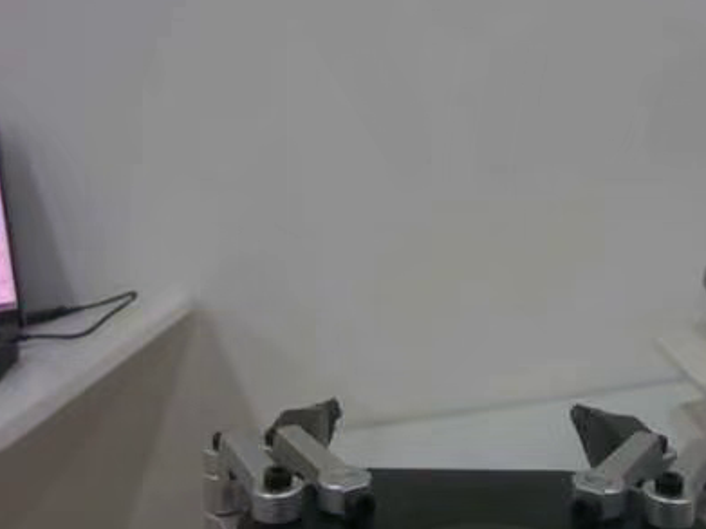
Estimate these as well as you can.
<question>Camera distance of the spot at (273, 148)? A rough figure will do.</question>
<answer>69 cm</answer>
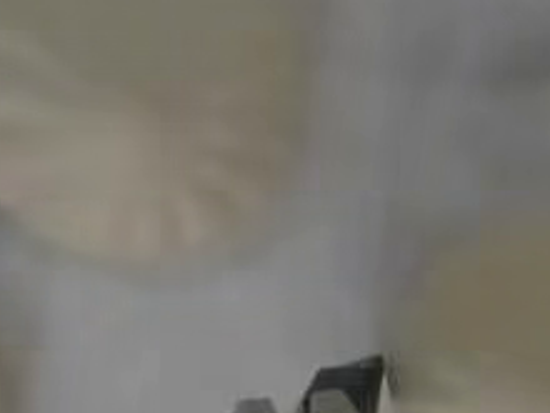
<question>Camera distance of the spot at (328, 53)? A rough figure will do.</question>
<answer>22 cm</answer>
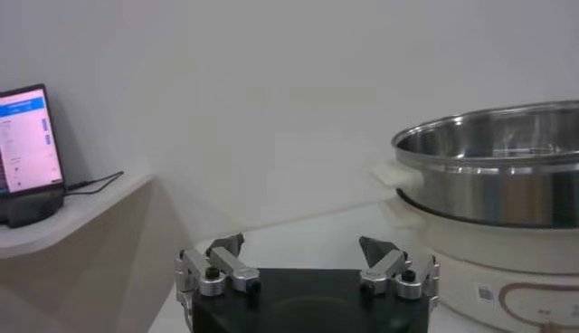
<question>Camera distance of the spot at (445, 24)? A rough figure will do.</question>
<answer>65 cm</answer>
